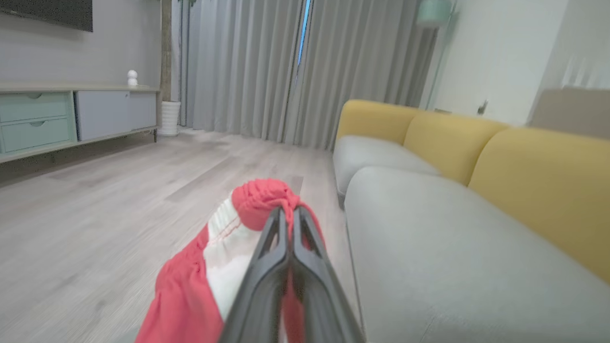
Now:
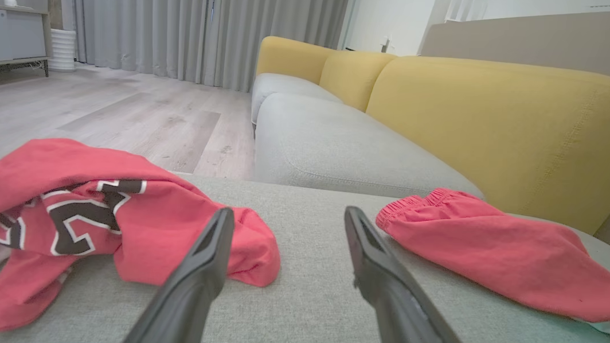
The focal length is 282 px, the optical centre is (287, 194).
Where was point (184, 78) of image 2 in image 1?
[267, 137]
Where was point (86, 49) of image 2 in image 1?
[186, 115]
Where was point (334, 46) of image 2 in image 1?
[416, 102]
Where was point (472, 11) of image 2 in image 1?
[594, 76]
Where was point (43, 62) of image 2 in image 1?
[153, 129]
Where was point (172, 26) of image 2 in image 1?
[259, 92]
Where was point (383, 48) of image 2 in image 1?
[480, 110]
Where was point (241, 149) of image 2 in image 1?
[328, 222]
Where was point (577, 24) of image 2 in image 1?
out of view
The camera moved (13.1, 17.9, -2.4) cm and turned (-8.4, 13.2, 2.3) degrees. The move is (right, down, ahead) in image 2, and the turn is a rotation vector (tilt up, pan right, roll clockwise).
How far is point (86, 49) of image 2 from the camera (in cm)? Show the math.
Match in image 1: (186, 115)
Lens distortion: too large to triangulate
Depth by eye ≈ 299.6 cm
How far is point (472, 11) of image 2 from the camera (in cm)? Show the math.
Match in image 1: (594, 76)
Lens distortion: too large to triangulate
Depth by eye ≈ 159.2 cm
